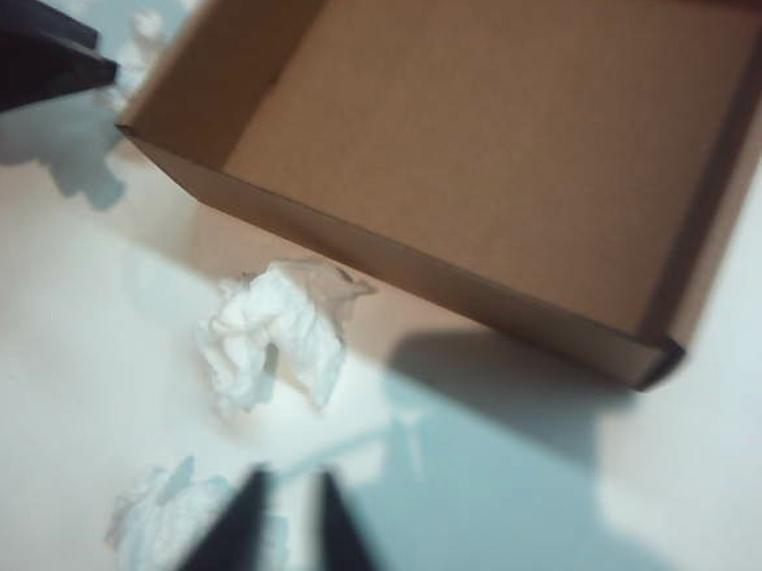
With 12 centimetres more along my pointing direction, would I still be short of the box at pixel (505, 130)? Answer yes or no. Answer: Yes
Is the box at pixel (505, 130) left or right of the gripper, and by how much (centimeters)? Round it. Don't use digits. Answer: Right by seven centimetres
